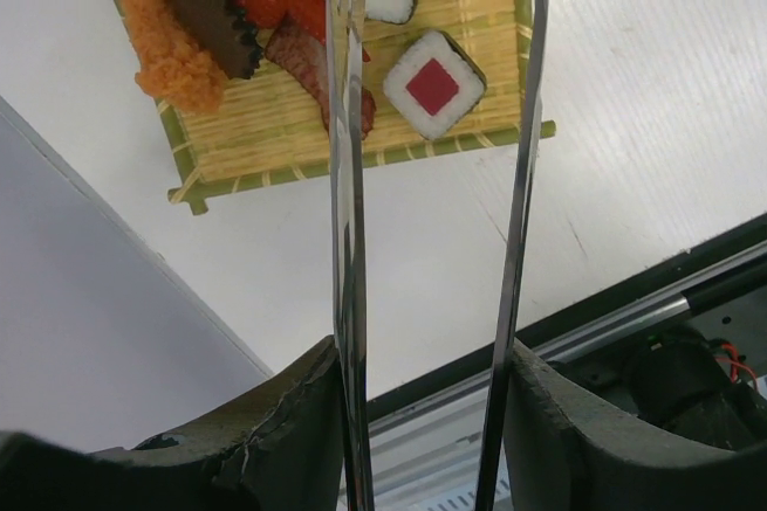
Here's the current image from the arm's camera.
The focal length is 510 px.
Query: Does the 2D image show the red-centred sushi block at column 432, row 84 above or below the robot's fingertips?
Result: Above.
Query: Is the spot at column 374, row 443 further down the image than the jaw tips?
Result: Yes.
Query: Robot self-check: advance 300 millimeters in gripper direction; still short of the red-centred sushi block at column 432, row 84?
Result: No.
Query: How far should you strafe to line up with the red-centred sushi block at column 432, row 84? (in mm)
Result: 3 millimeters to the right.
